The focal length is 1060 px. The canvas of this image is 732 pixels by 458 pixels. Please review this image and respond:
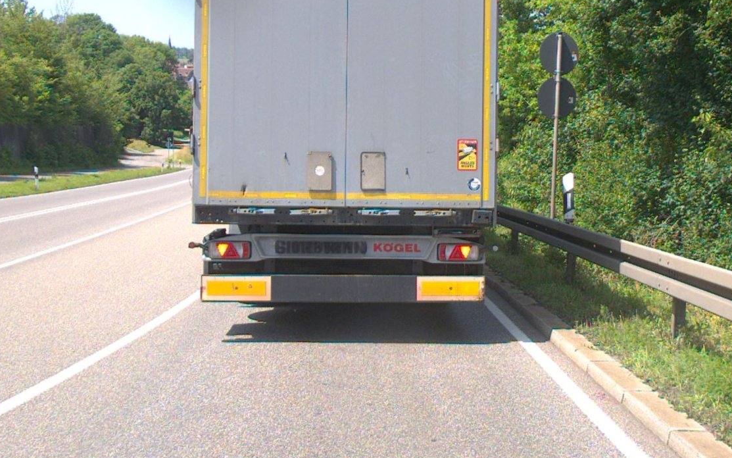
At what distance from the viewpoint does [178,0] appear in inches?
333

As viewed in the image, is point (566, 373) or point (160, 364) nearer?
point (566, 373)

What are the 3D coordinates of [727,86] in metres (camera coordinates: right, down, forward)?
(5.20, -1.95, 15.08)

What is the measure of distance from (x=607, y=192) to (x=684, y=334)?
1058cm

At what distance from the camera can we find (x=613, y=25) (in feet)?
63.0

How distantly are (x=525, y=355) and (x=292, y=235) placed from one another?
341 cm

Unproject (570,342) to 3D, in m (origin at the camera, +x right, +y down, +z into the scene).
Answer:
(1.68, 0.88, 8.75)

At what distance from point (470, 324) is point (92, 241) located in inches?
451

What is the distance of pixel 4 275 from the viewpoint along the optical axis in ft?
45.3

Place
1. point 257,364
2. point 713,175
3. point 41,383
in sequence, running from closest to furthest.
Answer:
point 41,383 → point 257,364 → point 713,175

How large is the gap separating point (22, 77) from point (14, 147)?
4677 mm

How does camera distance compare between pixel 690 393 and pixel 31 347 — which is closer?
pixel 690 393

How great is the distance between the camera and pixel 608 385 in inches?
288

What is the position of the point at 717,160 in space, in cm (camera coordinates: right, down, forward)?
(477, -88, 1427)

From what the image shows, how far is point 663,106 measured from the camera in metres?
16.3

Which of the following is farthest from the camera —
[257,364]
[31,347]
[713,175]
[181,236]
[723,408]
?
[181,236]

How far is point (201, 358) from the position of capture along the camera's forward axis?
27.5 ft

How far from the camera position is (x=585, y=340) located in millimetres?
8716

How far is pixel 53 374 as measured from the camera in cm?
761

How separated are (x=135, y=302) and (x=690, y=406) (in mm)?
6884

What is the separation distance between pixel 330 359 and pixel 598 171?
12101 mm

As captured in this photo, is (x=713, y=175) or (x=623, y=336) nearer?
(x=623, y=336)

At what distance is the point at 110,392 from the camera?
276 inches
